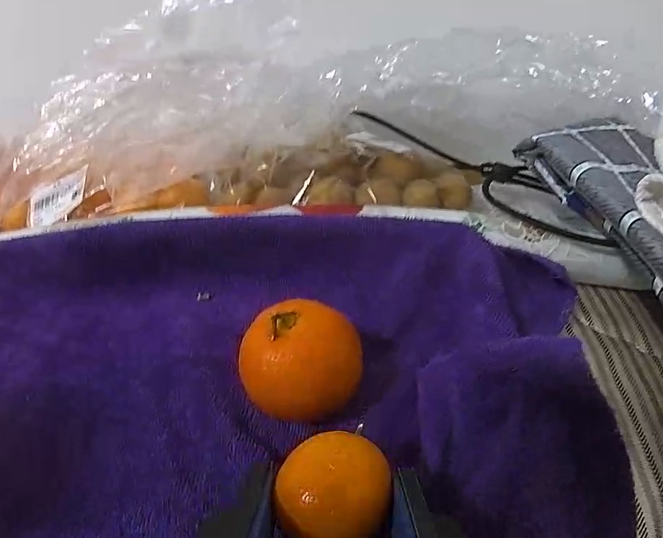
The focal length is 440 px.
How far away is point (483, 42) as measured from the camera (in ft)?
0.67

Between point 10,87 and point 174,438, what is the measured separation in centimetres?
37.2

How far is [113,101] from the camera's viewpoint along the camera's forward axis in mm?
281

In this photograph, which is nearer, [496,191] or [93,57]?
[496,191]

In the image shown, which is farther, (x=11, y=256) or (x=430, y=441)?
(x=11, y=256)

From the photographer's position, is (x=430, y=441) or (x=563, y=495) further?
(x=430, y=441)

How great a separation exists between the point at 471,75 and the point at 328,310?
157 millimetres

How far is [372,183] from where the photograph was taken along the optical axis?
0.26 m

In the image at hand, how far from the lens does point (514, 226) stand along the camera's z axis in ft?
0.69

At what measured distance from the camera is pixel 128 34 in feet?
0.91

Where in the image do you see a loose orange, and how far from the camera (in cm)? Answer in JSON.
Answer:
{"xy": [300, 359], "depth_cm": 13.1}

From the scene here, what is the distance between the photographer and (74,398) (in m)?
0.16

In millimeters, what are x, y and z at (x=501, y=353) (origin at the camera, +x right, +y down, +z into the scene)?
(47, 22, 115)

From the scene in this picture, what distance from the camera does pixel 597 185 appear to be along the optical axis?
19.2 centimetres

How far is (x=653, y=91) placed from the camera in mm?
234

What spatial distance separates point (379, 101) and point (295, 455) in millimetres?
185

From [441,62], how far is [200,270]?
0.16 meters

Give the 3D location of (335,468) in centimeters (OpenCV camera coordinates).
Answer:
(0.1, 4.7, 9.7)
